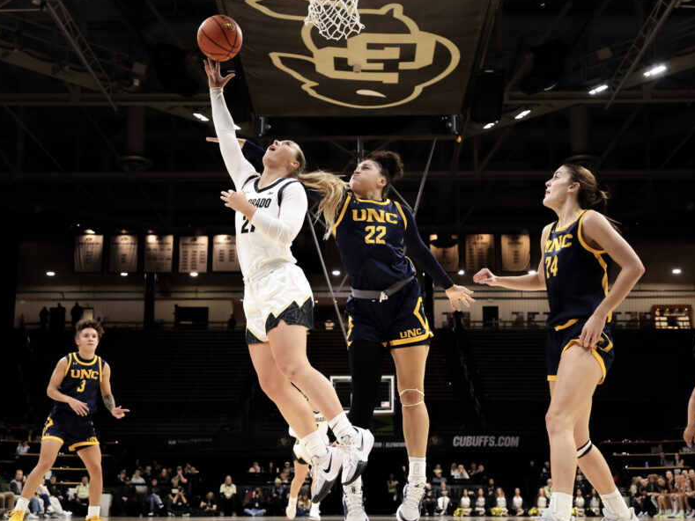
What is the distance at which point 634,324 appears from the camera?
32.5 metres

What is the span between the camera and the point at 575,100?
18668mm

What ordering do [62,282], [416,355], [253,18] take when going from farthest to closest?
[62,282]
[253,18]
[416,355]

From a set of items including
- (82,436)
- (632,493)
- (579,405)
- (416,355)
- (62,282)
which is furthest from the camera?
(62,282)

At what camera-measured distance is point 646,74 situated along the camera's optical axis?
17.9 metres

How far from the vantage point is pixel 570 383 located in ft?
13.9

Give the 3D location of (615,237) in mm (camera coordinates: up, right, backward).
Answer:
(117, 1365, -4324)

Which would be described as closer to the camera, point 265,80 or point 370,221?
point 370,221

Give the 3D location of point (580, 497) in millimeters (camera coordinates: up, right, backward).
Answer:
(-5062, 4969, -17809)

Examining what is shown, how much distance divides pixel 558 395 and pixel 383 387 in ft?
56.4

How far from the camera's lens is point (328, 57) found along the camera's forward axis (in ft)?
37.5

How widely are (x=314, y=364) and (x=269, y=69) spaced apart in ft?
56.0

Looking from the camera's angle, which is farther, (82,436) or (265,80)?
(265,80)

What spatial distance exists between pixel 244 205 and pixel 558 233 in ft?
5.78

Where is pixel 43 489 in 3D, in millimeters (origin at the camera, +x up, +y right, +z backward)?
(-4691, -6214, -16637)

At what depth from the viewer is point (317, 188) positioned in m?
5.09

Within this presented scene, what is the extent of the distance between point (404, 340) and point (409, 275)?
0.41 meters

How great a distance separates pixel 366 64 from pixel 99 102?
32.4ft

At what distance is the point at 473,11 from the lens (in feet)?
35.3

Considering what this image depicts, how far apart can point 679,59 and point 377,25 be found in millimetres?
9616

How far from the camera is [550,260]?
4.66 m

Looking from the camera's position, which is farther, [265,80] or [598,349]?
[265,80]

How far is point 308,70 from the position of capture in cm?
1150
